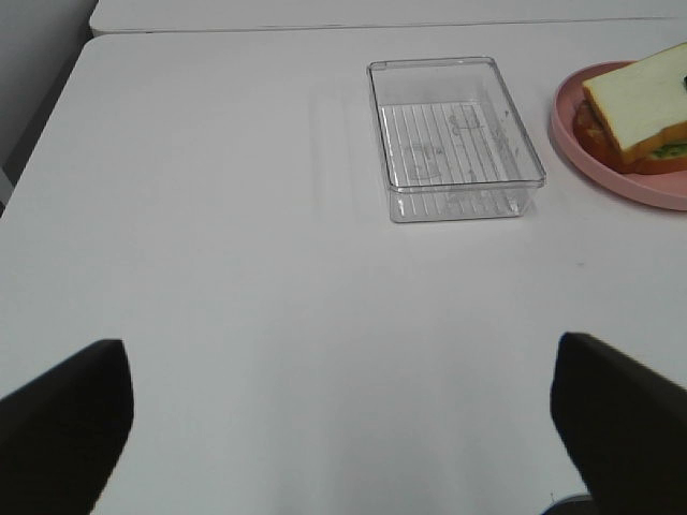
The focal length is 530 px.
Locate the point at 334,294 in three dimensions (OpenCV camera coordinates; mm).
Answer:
(-6, 49, 428)

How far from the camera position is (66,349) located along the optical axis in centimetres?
39.7

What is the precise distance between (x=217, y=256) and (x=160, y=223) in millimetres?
68

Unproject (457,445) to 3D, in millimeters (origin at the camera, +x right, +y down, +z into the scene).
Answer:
(76, 139, 350)

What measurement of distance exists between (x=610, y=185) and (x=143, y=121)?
47.3 centimetres

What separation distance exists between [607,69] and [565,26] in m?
0.140

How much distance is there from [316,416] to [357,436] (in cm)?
3.1

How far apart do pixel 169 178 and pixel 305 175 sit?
0.433 feet

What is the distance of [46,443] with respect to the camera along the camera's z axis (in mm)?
88

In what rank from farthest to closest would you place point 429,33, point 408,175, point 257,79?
point 429,33 > point 257,79 > point 408,175

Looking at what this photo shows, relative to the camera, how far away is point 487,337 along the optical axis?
15.86 inches

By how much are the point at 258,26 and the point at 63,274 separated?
1.371 feet

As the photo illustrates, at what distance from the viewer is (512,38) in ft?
2.226

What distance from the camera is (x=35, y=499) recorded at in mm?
85

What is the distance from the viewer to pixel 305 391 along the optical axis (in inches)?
14.77

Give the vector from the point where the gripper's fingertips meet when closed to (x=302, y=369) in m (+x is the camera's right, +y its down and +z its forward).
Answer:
(-0.029, 0.067, 0.265)

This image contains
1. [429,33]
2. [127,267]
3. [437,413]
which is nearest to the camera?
[437,413]

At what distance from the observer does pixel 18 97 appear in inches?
24.75

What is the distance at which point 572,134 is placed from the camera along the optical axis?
54.8 centimetres

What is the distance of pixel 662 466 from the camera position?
0.085 metres

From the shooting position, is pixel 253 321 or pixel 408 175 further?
pixel 408 175

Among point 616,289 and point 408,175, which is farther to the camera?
point 408,175

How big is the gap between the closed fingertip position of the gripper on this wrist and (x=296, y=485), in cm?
25.0

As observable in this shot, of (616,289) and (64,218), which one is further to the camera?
(64,218)

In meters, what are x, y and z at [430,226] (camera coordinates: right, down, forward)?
(0.080, -0.007, 0.475)

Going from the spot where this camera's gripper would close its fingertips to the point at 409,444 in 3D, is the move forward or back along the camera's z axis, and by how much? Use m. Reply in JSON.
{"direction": "forward", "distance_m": 0.230}

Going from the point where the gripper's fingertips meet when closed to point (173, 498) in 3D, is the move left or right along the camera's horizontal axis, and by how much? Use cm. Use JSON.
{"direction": "left", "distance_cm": 10.4}
